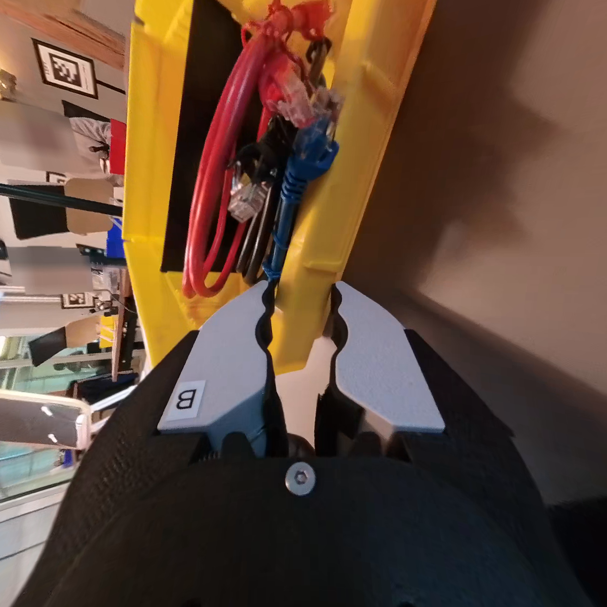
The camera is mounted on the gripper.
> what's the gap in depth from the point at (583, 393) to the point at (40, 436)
Approx. 0.68 m.
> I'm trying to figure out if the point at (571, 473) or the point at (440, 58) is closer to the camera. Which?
The point at (571, 473).
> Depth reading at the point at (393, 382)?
Approx. 0.07 m.
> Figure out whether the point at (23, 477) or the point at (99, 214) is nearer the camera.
The point at (99, 214).
